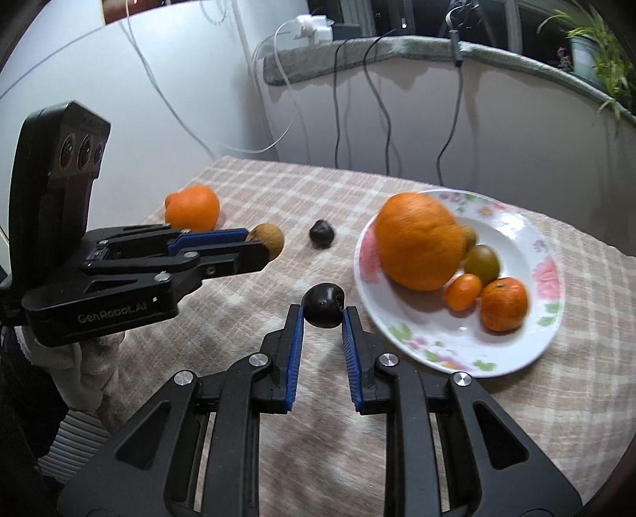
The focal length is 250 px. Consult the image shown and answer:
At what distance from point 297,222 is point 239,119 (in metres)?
0.397

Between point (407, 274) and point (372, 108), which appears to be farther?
point (372, 108)

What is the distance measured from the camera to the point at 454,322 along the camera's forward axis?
6.18 inches

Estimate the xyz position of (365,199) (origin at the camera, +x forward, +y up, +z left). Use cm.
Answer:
(28.6, 6.3, -5.4)

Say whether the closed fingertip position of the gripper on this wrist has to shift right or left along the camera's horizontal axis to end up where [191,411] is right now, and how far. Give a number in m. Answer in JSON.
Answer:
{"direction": "left", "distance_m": 0.040}

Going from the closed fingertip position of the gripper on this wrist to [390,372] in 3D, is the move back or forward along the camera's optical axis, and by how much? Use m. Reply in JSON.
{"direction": "back", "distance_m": 0.057}

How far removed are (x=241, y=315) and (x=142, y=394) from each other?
12.7 centimetres

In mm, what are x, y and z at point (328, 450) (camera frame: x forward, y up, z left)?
(114, -123, -5)

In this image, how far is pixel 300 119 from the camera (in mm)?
519

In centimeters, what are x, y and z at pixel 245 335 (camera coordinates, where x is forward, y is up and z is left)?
(18.5, -6.9, 6.1)

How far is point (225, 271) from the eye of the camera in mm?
122

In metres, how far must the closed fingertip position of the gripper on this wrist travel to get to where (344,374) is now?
0.055

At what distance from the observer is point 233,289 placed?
8.77 inches

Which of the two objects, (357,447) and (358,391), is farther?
(357,447)

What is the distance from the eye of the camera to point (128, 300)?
2.81 inches

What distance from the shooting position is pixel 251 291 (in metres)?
0.219

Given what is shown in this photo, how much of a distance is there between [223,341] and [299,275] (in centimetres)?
9.0

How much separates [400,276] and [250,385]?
121 mm

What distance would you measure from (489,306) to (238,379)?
0.512 feet

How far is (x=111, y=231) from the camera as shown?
13.4 centimetres

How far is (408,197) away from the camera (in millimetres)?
156

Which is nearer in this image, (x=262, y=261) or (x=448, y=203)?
(x=262, y=261)

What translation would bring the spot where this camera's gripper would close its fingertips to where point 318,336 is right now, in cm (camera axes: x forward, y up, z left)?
(4.6, -2.7, 0.2)

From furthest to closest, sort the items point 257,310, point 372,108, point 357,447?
1. point 372,108
2. point 257,310
3. point 357,447

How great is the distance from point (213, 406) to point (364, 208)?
0.249 metres

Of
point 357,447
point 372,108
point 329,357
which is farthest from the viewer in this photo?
point 372,108

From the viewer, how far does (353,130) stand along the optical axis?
47.6 cm
